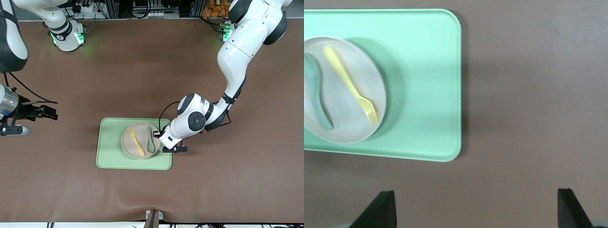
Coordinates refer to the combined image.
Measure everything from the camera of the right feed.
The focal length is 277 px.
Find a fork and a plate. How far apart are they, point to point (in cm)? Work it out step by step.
Fork: pixel (350, 85), depth ≈ 49.6 cm
Plate: pixel (344, 121), depth ≈ 51.9 cm
Gap across the image ≈ 7.2 cm
Depth gap = 51.9 - 49.6 = 2.3 cm
Distance = sqrt(gap across the image^2 + depth gap^2) = sqrt(7.2^2 + 2.3^2) = 7.6 cm
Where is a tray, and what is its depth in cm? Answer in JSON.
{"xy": [421, 86], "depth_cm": 48.6}
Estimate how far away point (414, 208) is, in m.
0.531
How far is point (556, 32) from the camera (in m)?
0.438
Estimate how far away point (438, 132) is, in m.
0.496
